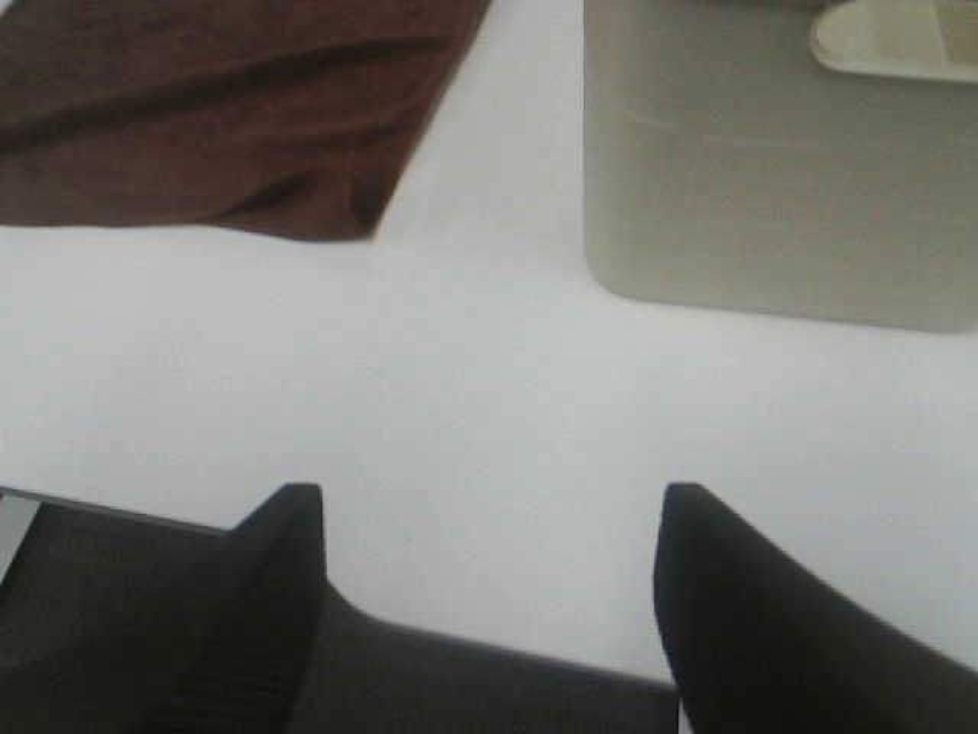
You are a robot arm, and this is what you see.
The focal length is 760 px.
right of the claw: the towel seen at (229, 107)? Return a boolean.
false

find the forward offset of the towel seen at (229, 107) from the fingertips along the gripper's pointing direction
around 40 centimetres

